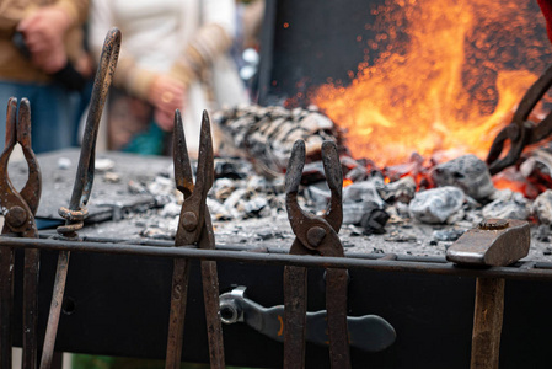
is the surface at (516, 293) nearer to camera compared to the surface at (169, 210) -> Yes.
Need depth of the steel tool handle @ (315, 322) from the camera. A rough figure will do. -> Roughly 1185 mm.
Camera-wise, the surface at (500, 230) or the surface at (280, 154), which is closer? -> The surface at (500, 230) is closest.
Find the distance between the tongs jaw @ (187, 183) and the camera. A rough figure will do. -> Maybe 1144 mm.
